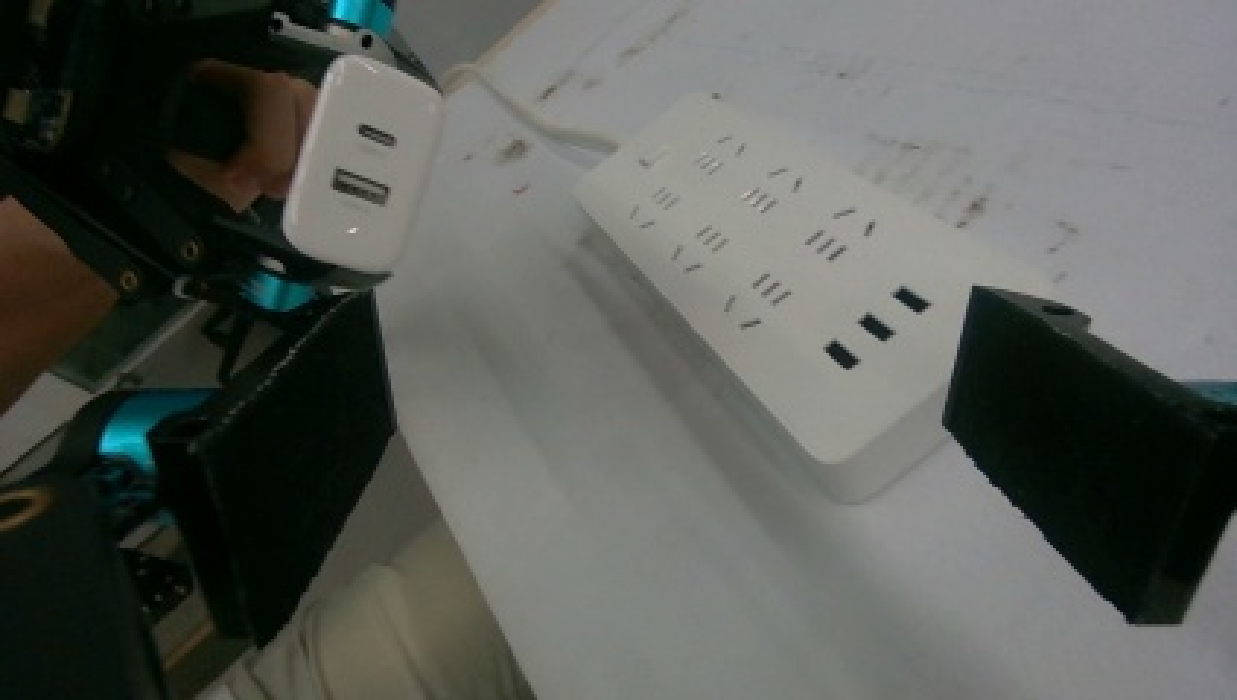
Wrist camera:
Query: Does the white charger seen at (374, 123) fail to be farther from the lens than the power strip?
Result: Yes.
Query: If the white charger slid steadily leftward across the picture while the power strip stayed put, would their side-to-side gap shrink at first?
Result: No.
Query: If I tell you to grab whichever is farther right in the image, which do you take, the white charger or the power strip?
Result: The power strip.
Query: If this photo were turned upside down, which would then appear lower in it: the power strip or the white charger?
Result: The white charger.
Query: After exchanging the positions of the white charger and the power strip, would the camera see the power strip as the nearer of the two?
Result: Yes.
